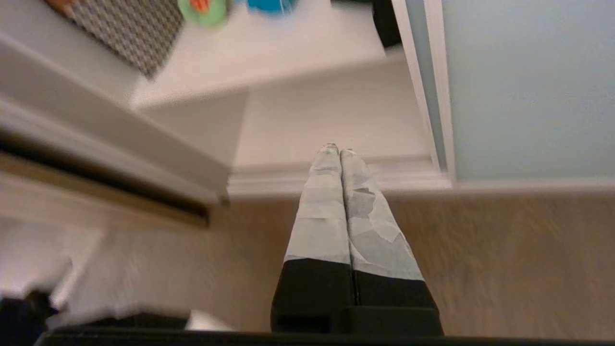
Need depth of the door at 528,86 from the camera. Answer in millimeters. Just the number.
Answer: 450
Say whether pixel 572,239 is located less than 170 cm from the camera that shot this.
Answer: Yes.
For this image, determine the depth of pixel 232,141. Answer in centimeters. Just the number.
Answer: 122.3
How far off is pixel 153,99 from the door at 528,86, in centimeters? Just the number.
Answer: 81.1
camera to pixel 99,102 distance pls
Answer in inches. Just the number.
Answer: 31.3
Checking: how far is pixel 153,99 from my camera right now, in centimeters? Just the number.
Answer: 79.7
